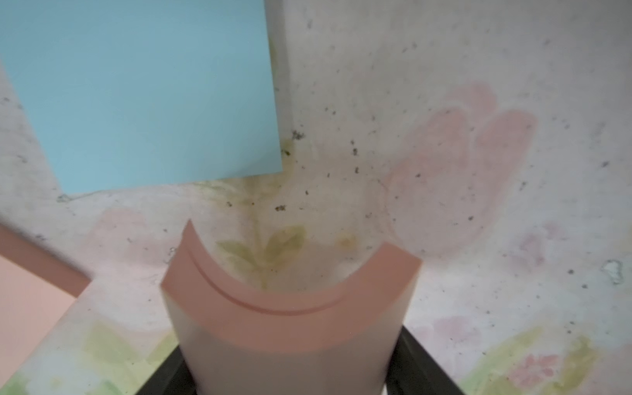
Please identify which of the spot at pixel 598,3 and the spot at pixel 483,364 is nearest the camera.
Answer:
spot at pixel 598,3
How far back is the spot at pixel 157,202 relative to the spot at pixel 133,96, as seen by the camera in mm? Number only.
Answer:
23
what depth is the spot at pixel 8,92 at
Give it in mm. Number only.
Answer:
76
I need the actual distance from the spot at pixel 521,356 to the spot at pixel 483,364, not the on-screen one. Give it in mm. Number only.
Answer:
21
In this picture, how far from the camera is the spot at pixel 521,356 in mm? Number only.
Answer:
162
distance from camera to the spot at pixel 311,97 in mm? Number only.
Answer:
89
